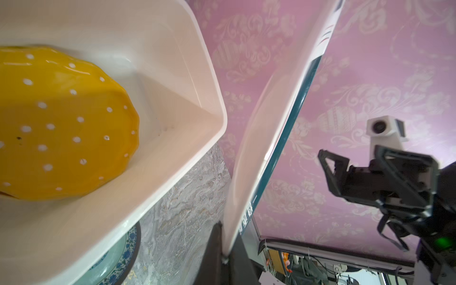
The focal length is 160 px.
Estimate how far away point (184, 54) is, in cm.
31.2
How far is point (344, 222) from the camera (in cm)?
60.4
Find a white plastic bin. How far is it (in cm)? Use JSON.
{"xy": [140, 38], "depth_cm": 30.5}
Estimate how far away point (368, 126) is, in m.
0.289
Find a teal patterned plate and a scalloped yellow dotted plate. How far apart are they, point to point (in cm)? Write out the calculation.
Teal patterned plate: pixel (108, 272), depth ≈ 27.6 cm
Scalloped yellow dotted plate: pixel (70, 119), depth ≈ 24.0 cm
Gap across the image ≈ 24.5 cm
Depth gap = 27.6 − 24.0 = 3.6 cm
Distance = √(gap across the image² + depth gap²) = √(24.5² + 3.6²) = 24.8 cm
